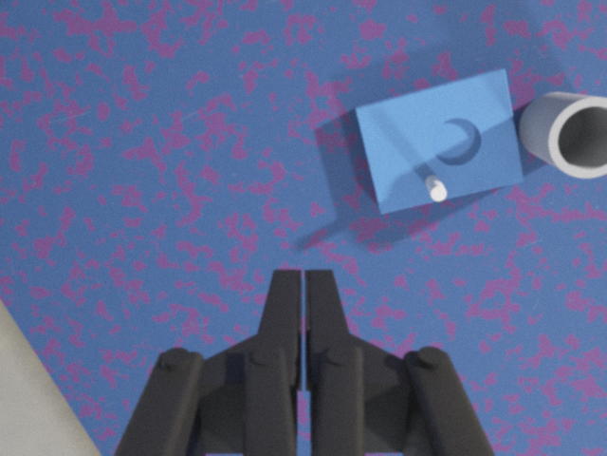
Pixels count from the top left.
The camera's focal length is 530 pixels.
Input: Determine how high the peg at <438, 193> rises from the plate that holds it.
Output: About 0.029 metres.
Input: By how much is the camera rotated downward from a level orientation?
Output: About 72°.
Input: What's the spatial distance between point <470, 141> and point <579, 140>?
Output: About 0.058 metres.
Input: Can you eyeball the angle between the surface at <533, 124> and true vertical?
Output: About 1°.
